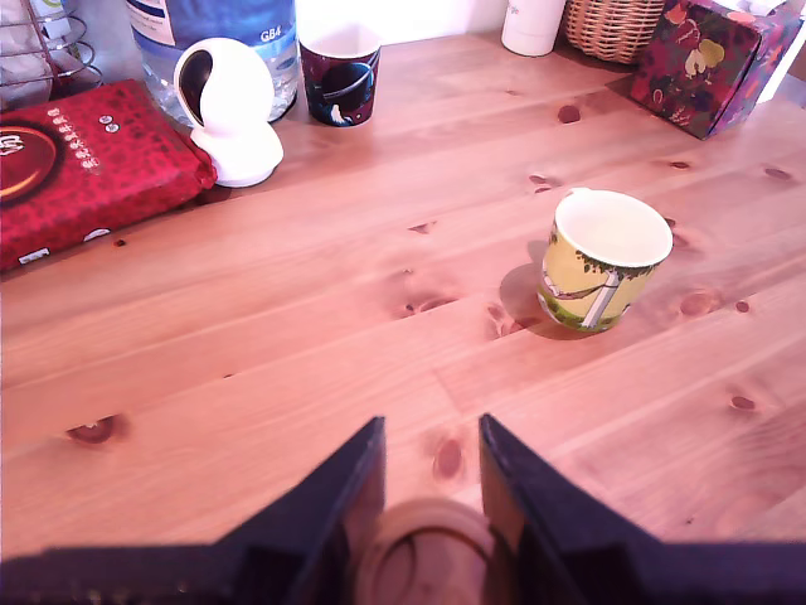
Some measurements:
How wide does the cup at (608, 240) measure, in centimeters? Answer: 7.2 centimeters.
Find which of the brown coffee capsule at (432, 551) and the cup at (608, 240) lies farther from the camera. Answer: The cup.
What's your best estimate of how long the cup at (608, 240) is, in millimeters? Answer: 108 millimeters.
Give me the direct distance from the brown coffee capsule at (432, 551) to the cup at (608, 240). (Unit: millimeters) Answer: 404 millimeters.
